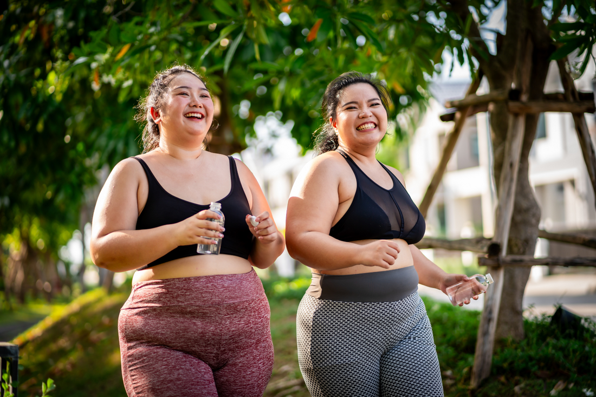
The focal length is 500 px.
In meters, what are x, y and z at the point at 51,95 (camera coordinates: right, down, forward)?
(-2.66, -1.11, 5.41)

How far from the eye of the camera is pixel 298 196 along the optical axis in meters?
2.16

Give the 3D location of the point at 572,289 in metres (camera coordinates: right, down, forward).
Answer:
(6.66, 2.20, 12.17)

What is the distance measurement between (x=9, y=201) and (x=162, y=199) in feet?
21.4

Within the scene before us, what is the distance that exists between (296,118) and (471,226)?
17.2 meters

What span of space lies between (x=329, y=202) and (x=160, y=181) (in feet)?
2.30

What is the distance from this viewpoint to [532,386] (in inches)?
146

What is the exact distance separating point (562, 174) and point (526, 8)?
14.7 meters

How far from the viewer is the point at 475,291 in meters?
2.21

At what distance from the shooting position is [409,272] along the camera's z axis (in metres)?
2.29

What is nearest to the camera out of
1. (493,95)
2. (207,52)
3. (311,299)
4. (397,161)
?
(311,299)

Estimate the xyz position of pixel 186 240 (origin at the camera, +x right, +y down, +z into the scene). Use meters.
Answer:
(-0.40, 0.15, 1.79)

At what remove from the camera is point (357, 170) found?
2.27 m

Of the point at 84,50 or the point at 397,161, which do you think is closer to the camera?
the point at 84,50

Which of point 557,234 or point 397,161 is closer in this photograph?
point 557,234

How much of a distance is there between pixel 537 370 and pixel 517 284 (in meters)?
0.77

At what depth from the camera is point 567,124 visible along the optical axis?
1627cm

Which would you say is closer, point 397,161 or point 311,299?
point 311,299

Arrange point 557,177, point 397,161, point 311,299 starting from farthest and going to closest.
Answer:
point 397,161
point 557,177
point 311,299

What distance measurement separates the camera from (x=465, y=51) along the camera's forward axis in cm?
383

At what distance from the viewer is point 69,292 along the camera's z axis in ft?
94.2

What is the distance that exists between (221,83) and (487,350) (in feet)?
15.5

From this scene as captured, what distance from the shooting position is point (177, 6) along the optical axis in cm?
458
